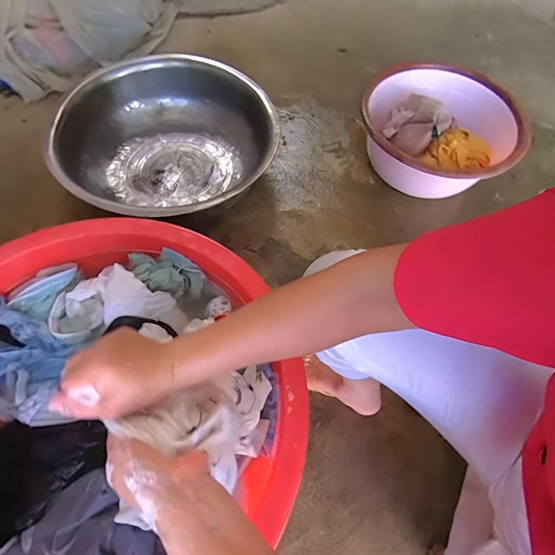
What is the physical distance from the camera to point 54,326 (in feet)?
2.07

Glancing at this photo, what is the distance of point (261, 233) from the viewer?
0.88 metres

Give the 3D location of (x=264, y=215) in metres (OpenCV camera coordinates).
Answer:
(-0.034, -0.157, 0.896)

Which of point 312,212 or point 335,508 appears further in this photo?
point 312,212

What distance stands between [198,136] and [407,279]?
895 mm

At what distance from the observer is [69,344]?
2.047 feet

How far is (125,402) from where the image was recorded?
31.1 centimetres

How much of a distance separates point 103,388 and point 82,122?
793 millimetres

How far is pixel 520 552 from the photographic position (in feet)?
1.20

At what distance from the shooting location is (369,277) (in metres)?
0.30

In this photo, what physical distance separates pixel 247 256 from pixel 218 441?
0.56m

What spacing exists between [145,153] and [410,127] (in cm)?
71.3

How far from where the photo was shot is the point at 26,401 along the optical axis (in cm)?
57.2

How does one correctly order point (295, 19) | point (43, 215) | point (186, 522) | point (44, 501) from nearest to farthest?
point (186, 522) < point (44, 501) < point (43, 215) < point (295, 19)

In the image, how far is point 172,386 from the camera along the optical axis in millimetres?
336

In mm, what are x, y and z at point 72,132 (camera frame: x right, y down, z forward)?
(-481, -340, 823)

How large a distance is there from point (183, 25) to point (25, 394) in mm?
1231

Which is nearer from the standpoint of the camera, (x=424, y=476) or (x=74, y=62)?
(x=424, y=476)

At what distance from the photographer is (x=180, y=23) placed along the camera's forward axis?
1.20 m

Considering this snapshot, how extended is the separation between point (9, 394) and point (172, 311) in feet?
0.97

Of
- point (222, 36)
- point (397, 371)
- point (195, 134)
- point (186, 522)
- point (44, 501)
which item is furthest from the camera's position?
point (222, 36)

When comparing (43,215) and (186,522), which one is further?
(43,215)

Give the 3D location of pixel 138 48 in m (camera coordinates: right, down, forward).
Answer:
(-0.447, -0.735, 1.126)
